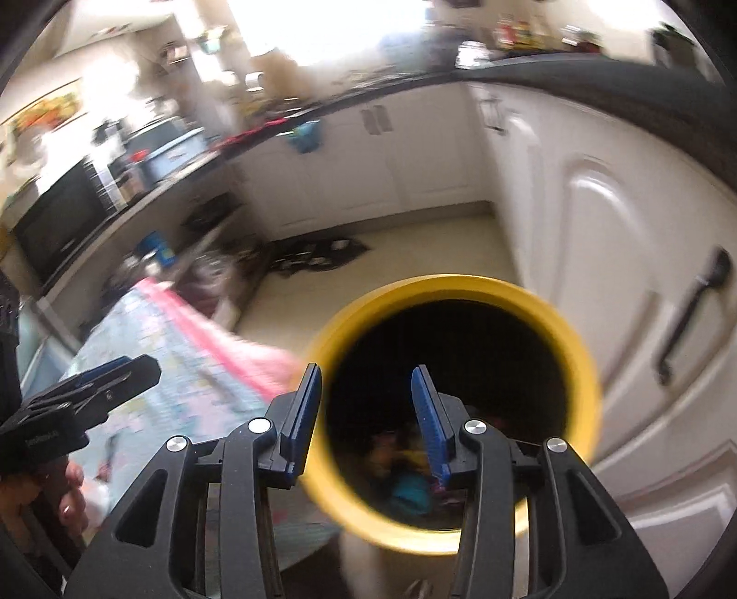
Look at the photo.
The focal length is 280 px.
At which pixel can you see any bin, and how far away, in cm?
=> (x=491, y=353), 31.4 centimetres
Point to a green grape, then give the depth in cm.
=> I don't see any green grape in this image.
